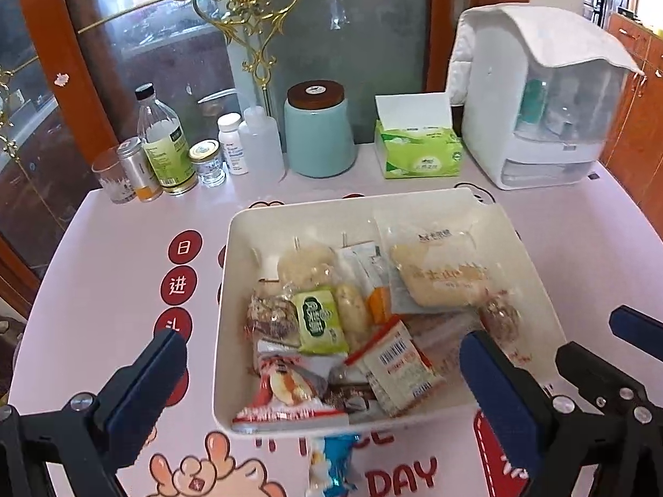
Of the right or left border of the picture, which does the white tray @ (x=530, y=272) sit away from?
left
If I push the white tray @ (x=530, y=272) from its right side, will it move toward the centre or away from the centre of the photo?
toward the centre
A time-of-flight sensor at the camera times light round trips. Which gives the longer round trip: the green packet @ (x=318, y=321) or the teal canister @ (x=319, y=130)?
the teal canister
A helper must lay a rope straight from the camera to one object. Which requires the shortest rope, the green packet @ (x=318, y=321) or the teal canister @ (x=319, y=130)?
the green packet
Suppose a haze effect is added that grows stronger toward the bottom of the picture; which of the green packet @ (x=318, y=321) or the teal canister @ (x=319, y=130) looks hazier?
the green packet
